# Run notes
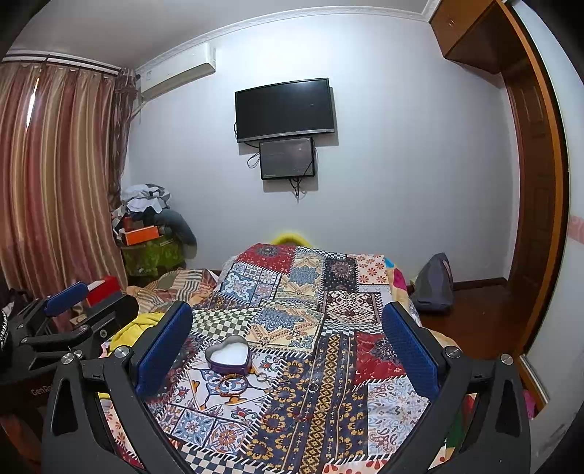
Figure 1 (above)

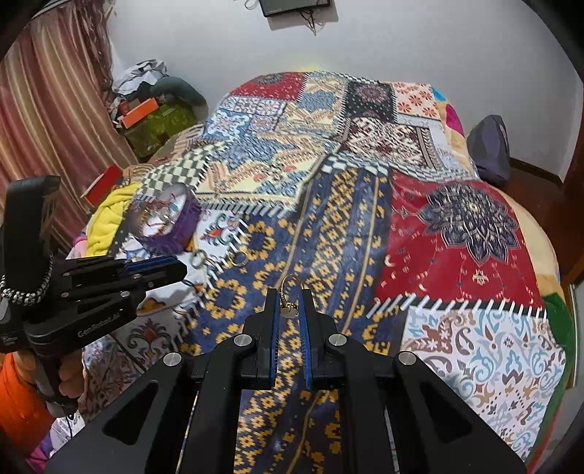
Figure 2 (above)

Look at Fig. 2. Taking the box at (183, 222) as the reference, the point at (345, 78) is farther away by 0.33 m.
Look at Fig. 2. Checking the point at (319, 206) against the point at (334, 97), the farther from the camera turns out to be the point at (334, 97).
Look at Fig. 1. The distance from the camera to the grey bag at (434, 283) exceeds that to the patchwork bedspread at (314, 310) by 0.65 m.
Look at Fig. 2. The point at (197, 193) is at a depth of 0.31 m.
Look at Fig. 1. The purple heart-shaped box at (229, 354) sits 0.43 m from the camera.
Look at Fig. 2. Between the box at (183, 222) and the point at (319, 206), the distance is 0.16 m.
